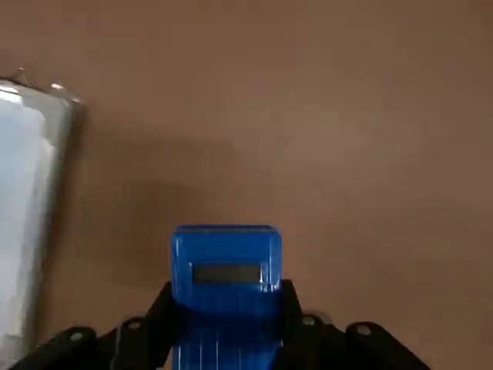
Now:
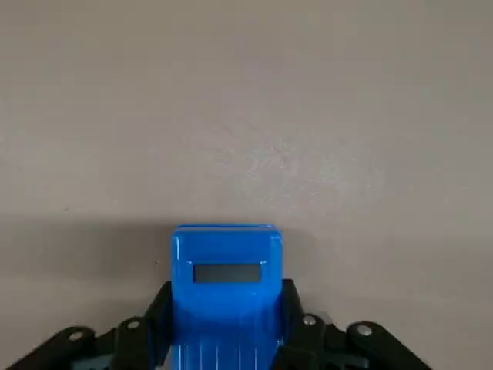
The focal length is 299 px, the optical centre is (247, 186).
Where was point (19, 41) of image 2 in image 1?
[269, 152]
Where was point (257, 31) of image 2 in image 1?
[395, 167]
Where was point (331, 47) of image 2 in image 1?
[432, 181]
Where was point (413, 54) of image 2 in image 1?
[474, 192]
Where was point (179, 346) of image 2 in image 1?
moved
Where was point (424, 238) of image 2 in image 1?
[448, 287]
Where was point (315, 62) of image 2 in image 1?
[421, 189]
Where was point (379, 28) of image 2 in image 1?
[460, 174]
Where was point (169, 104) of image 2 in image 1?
[340, 200]
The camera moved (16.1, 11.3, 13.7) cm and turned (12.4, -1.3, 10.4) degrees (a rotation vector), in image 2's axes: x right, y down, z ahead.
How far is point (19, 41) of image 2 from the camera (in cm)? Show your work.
Same point in image 1: (269, 152)
Lens distortion: small
Corrected for the turn = (269, 152) rotated by (-12.4, 1.3, -10.4) degrees = (275, 213)
Parallax in x = 275 - 19 = 256 px
Pixels from centre = 275 - 247 = 28 px
Depth = (focal length × move right - pixels from centre × move ahead) / parallax = (299 × 16.1 - 28 × 13.7) / 256 = (4813.9 - 383.6) / 256 = 4430.3 / 256 = 17.3 cm
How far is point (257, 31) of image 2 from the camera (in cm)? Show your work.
Same point in image 1: (395, 167)
Lens distortion: small
Corrected for the turn = (395, 167) rotated by (-12.4, 1.3, -10.4) degrees = (403, 204)
Parallax in y = 204 - 31 = 173 px
Pixels from centre = 204 - 186 = 18 px
Depth = (focal length × move down - pixels from centre × move ahead) / parallax = (299 × 11.3 - 18 × 13.7) / 173 = (3378.7 - 246.6) / 173 = 3132.1 / 173 = 18.1 cm
